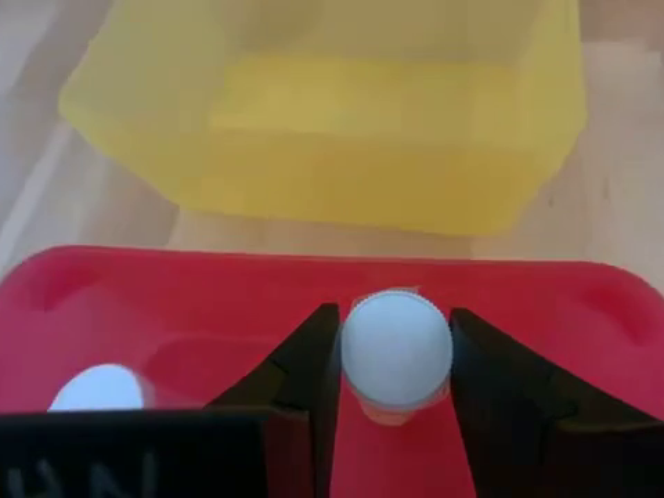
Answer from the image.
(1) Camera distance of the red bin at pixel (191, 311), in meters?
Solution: I'd say 0.164 m.
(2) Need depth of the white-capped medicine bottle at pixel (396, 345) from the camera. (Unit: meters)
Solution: About 0.100 m.
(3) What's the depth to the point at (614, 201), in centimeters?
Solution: Close to 18.7 cm.
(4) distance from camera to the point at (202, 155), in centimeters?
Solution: 16.6 cm or so.
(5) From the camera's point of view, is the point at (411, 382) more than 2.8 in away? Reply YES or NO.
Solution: YES
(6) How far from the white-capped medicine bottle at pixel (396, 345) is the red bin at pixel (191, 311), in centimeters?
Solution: Close to 9.1 cm.
